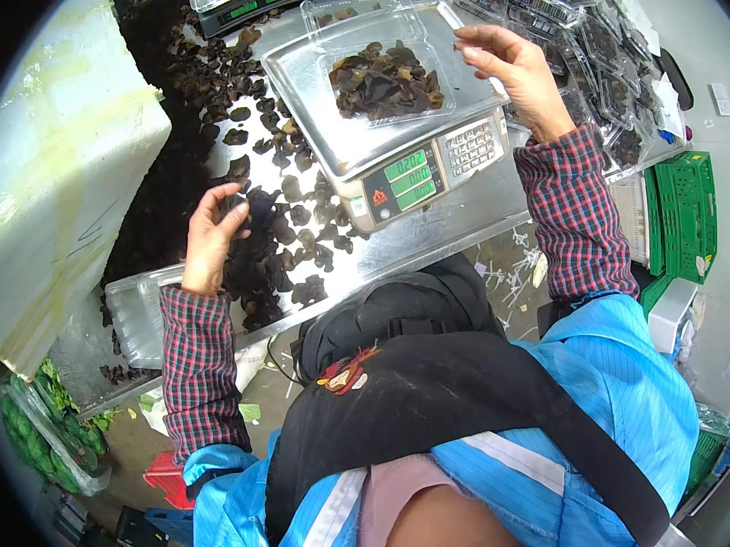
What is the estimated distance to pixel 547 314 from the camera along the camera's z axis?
272 mm

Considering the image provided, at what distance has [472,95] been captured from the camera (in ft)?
1.180

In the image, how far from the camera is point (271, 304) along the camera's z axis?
491 mm

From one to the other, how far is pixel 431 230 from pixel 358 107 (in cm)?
27.3

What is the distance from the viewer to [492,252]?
54.11 inches

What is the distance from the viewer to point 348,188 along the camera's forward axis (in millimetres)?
410

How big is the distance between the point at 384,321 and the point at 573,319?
0.734ft

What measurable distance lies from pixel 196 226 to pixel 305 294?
0.791ft

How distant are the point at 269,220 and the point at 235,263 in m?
0.093

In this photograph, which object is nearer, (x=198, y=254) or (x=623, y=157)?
(x=198, y=254)

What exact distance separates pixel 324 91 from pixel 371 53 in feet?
0.289

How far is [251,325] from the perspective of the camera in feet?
1.643

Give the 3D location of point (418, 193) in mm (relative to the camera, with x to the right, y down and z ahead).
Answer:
(88, -137, 457)

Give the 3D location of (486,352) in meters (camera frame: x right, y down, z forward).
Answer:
(0.096, 0.063, 0.203)

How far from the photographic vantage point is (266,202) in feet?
1.470

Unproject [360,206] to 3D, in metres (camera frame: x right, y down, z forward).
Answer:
(-0.007, -0.104, 0.429)

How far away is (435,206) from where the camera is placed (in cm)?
50.7

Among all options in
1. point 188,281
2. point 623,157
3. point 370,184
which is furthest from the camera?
point 623,157

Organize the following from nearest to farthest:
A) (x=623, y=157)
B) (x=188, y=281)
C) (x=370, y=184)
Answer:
(x=188, y=281) < (x=370, y=184) < (x=623, y=157)

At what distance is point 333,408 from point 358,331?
0.551 ft

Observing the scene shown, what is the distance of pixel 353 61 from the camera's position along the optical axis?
303 mm

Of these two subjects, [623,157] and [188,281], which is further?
[623,157]
